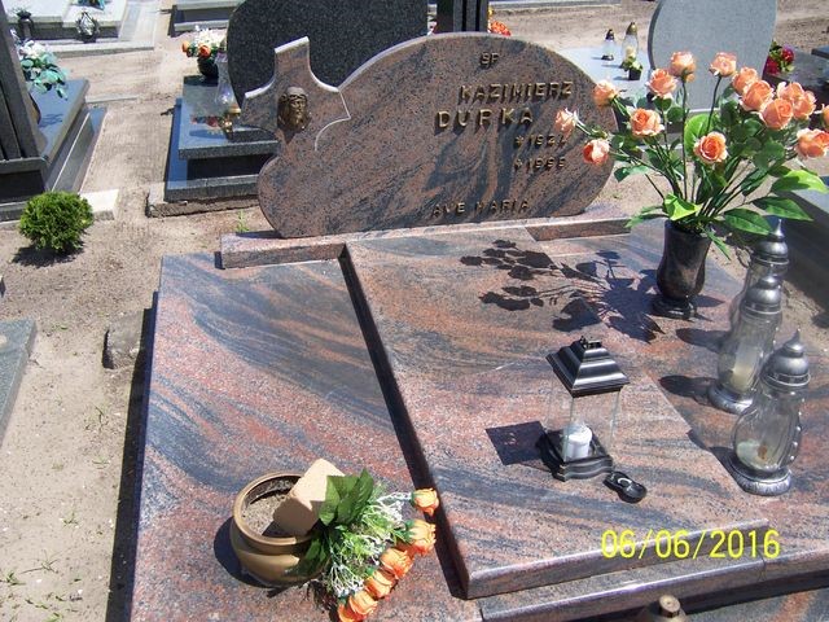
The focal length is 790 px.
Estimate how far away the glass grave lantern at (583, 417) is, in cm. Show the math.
Opposite edges: (587, 338), (574, 479)
Physical size ≈ 30.6 cm
Size in the image = √((587 - 574)² + (479 - 338)²) = 142 px
Distance = focal length · physical size / size in the image = 790 · 30.6 / 142 = 170.2 cm
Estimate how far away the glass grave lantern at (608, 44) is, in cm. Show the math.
Opposite edges: (611, 28), (607, 61)
Physical size ≈ 23.1 cm
Size in the image = √((611 - 607)² + (61 - 28)²) = 33 px
Distance = focal length · physical size / size in the image = 790 · 23.1 / 33 = 553.0 cm
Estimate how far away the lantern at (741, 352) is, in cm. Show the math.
Opposite edges: (775, 275), (721, 410)
Physical size ≈ 36.3 cm
Size in the image = √((775 - 721)² + (410 - 275)²) = 145 px
Distance = focal length · physical size / size in the image = 790 · 36.3 / 145 = 197.8 cm
